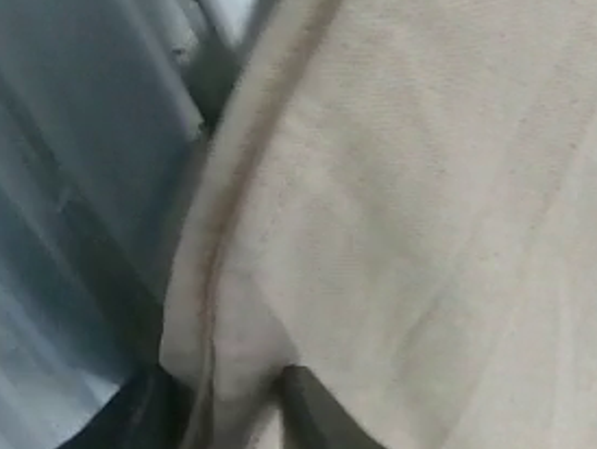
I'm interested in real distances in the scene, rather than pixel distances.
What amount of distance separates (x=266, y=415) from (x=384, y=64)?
61mm

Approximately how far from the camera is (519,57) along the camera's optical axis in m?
0.127

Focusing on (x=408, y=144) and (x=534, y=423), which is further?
(x=534, y=423)

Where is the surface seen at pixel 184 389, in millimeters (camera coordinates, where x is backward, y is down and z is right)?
(-139, 27, -19)

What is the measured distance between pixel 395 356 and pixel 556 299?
29mm

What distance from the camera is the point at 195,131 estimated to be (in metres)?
0.127

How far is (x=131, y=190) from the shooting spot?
130 millimetres

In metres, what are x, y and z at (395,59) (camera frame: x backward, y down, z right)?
(-0.124, -0.023, 0.013)

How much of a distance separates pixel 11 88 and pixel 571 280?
0.095m

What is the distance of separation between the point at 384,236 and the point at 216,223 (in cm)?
2.6

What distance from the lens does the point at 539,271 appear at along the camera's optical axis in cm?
14.5

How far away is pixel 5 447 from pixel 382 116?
9.0cm

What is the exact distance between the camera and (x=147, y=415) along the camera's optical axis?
0.385ft

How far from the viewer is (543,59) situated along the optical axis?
12.8 centimetres

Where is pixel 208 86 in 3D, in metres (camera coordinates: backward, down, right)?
(-0.124, -0.020, -0.013)

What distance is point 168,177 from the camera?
13.0 cm

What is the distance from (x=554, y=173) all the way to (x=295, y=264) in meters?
0.043

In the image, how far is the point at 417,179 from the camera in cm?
13.2

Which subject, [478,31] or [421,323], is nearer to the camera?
[478,31]

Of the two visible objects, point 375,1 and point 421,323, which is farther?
point 421,323

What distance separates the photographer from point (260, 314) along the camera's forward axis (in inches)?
5.35
